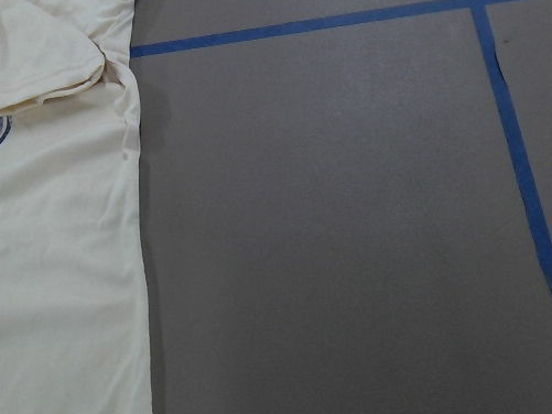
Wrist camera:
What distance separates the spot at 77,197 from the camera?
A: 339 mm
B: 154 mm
A
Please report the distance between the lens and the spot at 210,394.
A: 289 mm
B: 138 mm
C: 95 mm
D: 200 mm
A
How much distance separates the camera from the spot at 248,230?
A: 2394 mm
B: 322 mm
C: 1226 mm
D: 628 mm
B
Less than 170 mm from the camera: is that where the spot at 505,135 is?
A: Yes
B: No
B
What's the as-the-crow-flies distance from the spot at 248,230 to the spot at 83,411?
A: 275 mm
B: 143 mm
B
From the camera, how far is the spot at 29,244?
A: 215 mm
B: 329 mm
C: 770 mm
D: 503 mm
B
